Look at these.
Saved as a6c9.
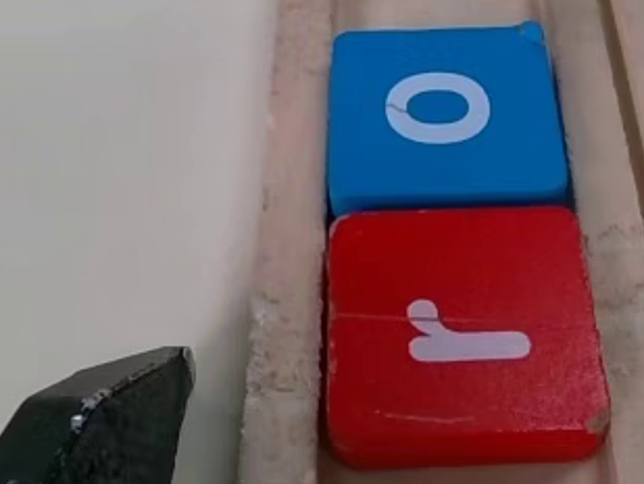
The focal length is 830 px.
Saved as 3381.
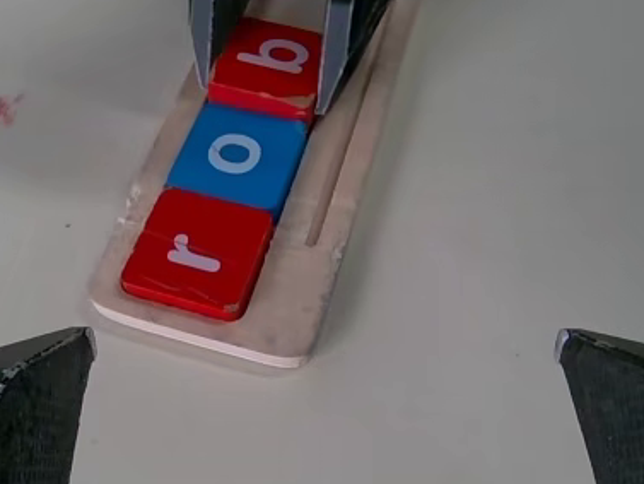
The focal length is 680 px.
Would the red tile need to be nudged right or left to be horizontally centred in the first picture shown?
left

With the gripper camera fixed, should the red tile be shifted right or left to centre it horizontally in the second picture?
right

